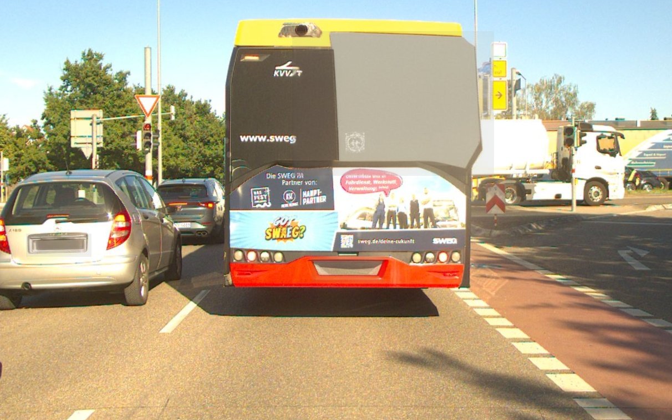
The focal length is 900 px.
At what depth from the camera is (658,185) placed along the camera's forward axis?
50.6 m

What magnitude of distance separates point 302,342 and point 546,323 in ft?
8.84

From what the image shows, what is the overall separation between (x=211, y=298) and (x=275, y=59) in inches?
137

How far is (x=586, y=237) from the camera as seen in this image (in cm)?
2173

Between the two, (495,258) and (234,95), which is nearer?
(234,95)

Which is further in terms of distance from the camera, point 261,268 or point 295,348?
point 261,268

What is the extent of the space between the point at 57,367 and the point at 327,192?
3083mm

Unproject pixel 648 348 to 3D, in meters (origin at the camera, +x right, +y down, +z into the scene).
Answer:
(2.83, 1.19, 8.08)

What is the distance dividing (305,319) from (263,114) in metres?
2.15

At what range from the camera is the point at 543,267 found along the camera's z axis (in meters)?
15.1

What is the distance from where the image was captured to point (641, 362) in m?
7.49

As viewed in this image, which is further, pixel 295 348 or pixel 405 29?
pixel 405 29

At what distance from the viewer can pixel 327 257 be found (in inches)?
359

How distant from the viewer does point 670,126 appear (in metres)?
54.0

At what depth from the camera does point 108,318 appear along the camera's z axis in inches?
389

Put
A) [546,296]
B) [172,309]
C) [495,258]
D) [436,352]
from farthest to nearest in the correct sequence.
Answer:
[495,258], [546,296], [172,309], [436,352]

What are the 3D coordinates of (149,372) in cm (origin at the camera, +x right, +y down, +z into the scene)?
(-145, 120, 707)

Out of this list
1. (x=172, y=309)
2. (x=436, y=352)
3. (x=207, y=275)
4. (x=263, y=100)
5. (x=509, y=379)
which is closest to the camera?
(x=509, y=379)

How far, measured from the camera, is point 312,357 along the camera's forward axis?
297 inches

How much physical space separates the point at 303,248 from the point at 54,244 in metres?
3.20

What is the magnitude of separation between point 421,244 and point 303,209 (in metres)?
1.25

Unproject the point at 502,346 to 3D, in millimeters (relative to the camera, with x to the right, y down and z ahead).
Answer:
(1544, 1202, 8317)

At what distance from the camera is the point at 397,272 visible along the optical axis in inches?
357
